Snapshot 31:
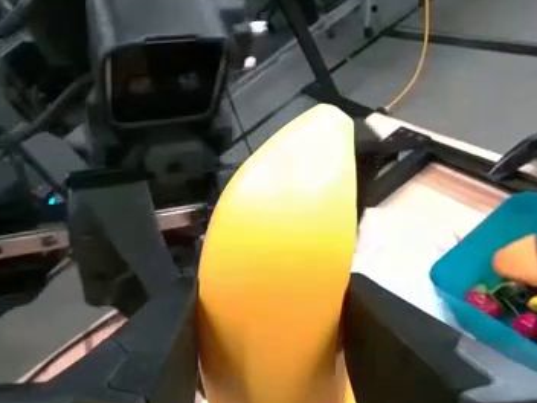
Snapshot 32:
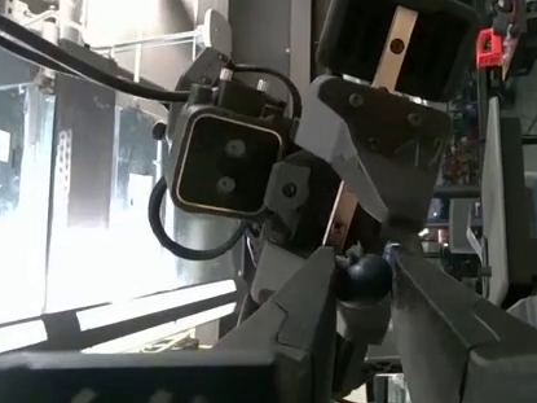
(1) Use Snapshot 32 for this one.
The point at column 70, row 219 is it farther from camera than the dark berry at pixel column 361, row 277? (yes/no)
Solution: Yes
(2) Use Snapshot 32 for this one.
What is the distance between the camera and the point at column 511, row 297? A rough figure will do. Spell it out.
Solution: Thirty-two inches
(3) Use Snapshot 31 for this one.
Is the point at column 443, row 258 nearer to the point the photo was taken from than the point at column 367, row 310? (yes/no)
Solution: No
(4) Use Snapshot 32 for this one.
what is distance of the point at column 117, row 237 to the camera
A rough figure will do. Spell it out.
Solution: Ninety inches
